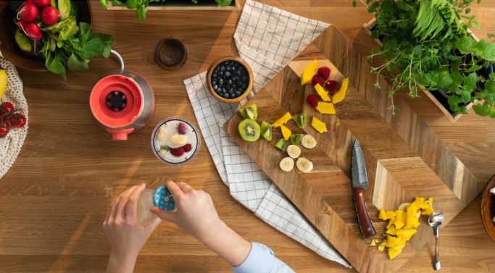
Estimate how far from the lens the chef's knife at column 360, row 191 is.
1.149 meters
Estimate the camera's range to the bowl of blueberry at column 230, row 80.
1.121 meters
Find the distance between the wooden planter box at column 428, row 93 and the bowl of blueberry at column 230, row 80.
0.398 meters
